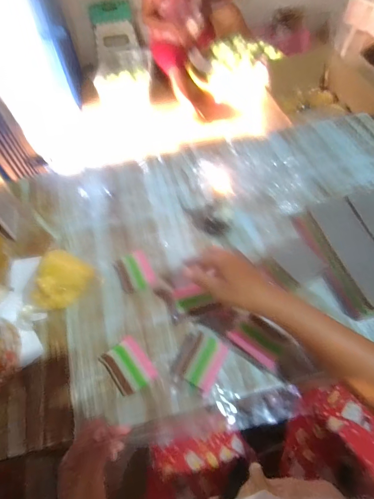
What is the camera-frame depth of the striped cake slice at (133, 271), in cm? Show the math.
Edges: (126, 254), (144, 289)
Actual size across the line of sight ≈ 7.5 cm
Size in pixels = √((144 − 126)² + (289 − 254)²) = 39 px
Focal length ≈ 300 px
Distance from the camera = focal length × actual size / size in pixels = 300 × 7.5 / 39 = 57.7 cm
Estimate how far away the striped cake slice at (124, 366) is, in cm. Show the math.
Edges: (114, 345), (144, 387)
Actual size across the line of sight ≈ 8.2 cm
Size in pixels = √((144 − 114)² + (387 − 345)²) = 52 px
Distance from the camera = focal length × actual size / size in pixels = 300 × 8.2 / 52 = 47.3 cm
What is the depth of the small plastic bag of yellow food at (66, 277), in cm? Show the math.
Edges: (74, 256), (42, 310)
Actual size across the line of sight ≈ 11.5 cm
Size in pixels = √((74 − 42)² + (310 − 256)²) = 63 px
Distance from the camera = focal length × actual size / size in pixels = 300 × 11.5 / 63 = 54.8 cm
